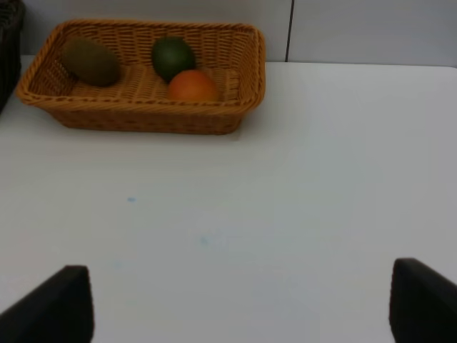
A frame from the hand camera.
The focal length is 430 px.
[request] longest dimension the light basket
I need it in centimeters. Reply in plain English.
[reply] around 29.7 centimeters
